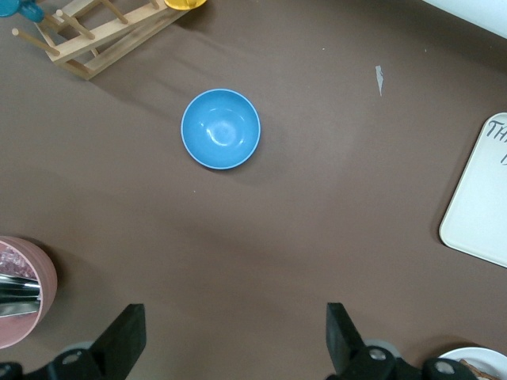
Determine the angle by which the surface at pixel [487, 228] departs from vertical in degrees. 90 deg
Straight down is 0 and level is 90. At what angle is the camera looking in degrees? 5 deg
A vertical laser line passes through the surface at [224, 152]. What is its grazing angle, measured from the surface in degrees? 75 deg
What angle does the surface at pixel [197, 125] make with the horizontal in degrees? 34 deg
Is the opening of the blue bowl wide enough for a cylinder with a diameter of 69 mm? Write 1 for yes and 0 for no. 1
